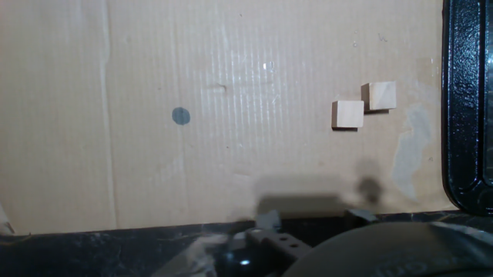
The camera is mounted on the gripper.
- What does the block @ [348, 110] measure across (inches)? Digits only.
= 1.3
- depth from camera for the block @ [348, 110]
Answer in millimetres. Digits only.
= 392
